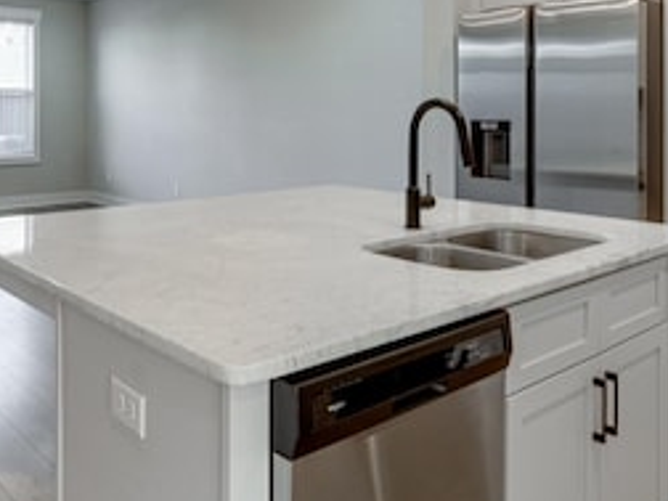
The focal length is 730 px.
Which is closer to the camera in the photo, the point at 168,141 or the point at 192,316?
the point at 192,316

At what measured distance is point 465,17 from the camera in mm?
3969

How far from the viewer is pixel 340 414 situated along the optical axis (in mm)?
1201

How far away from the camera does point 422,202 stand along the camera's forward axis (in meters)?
2.43

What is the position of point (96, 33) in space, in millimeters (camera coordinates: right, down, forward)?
(-2962, -2706, 8414)

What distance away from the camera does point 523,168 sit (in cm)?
385

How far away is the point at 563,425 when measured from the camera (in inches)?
72.7

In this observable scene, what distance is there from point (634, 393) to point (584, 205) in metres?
1.73

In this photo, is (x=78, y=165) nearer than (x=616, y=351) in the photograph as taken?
No

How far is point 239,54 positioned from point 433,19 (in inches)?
119

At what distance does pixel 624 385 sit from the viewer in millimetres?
2061

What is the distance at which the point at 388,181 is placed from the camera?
564 centimetres

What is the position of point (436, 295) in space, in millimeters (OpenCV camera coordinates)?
(186, 76, 1516)

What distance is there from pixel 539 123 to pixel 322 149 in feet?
8.44

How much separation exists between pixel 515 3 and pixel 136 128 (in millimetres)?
5248

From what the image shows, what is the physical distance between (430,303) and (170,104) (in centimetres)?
657

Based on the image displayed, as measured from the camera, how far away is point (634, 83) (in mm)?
3465

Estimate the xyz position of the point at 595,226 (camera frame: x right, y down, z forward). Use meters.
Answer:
(0.76, -0.10, 2.39)

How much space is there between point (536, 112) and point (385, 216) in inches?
64.1

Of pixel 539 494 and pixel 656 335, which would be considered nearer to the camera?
pixel 539 494

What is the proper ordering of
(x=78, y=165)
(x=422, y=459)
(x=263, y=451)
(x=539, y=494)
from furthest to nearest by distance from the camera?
(x=78, y=165)
(x=539, y=494)
(x=422, y=459)
(x=263, y=451)

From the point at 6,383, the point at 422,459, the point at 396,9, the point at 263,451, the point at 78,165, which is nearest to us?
the point at 263,451

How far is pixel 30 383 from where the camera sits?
3269mm
